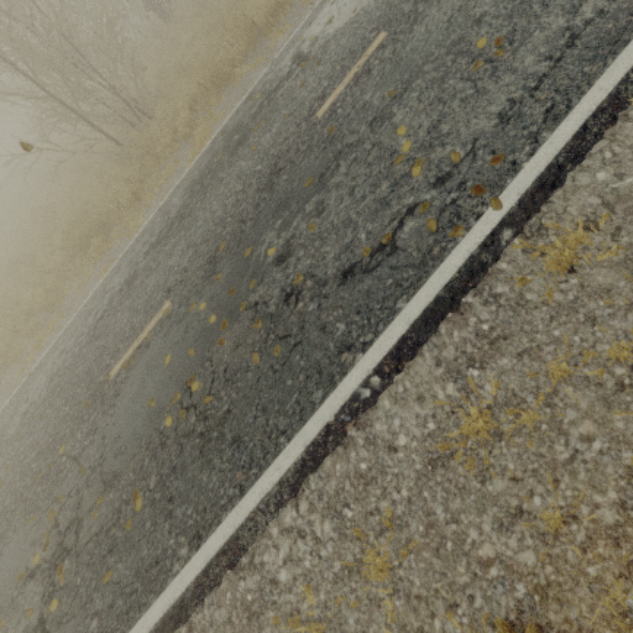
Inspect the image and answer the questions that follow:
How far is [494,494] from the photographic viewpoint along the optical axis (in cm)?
314

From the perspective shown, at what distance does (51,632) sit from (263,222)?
5.17 meters

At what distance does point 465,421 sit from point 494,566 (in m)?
0.90

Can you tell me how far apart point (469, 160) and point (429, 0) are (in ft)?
10.2

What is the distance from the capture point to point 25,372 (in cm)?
1169

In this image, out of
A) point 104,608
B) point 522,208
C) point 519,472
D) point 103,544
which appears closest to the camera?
point 519,472

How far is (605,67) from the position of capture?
354cm

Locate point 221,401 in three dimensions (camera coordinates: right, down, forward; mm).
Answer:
(-1011, 886, 5310)

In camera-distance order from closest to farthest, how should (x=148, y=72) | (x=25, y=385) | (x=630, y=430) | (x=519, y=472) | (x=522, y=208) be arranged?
(x=630, y=430), (x=519, y=472), (x=522, y=208), (x=25, y=385), (x=148, y=72)

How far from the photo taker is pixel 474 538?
3134mm

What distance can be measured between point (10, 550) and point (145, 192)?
7464 millimetres

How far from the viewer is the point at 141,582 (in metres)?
5.07

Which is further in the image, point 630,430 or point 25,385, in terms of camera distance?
point 25,385

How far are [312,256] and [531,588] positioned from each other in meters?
3.53

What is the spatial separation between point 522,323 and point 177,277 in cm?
543

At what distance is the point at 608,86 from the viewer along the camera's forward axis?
3.47 meters

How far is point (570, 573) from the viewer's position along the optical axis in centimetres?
269

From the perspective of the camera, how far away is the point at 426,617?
125 inches

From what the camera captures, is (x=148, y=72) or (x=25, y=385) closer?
(x=25, y=385)

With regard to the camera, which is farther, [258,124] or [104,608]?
[258,124]

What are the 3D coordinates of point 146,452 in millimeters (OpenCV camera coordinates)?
(-1973, 1559, 5901)

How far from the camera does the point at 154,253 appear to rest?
8604 mm

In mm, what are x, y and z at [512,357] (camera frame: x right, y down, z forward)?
(1446, 288, 3389)
